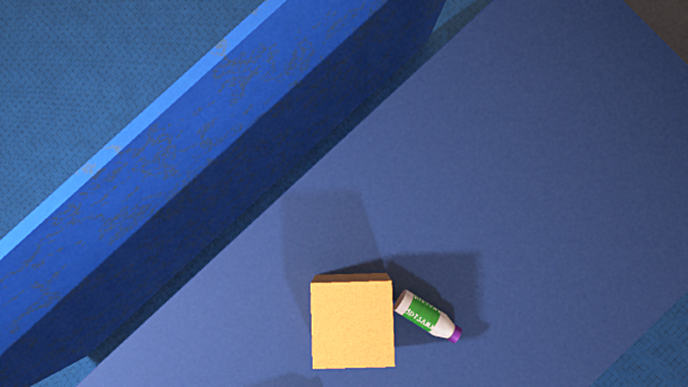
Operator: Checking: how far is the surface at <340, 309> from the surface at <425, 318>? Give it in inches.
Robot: 6.2
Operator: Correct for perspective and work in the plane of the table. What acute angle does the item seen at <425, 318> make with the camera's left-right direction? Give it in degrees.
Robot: 32
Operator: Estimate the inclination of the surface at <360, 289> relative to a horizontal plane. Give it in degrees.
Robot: 0
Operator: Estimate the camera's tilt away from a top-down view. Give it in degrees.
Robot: 3
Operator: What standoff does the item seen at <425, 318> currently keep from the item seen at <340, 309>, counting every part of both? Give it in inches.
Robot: 0.3
